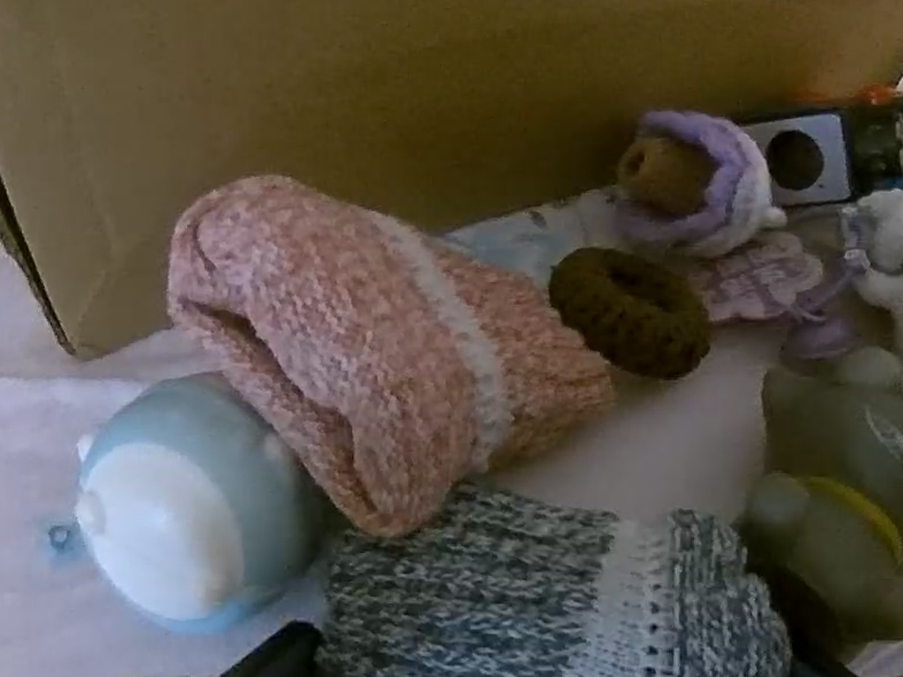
<question>More than 2 cm wide: is that true of the brown scrunchie seen at (632, 308)? Return JSON.</question>
<answer>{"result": true}</answer>
<question>Compare the cardboard box seen at (422, 33) with the brown scrunchie seen at (632, 308): which one is closer to the camera? Return JSON.</question>
<answer>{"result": "cardboard box"}</answer>
<question>Depth to the pink knitted roll seen at (410, 365), please. In cm, please. Return JSON.</question>
<answer>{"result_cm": 13.2}</answer>
<question>Which one is more distant from the lens: the blue-grey knitted roll seen at (588, 676) or the grey plush toy seen at (869, 495)? Return JSON.</question>
<answer>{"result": "grey plush toy"}</answer>
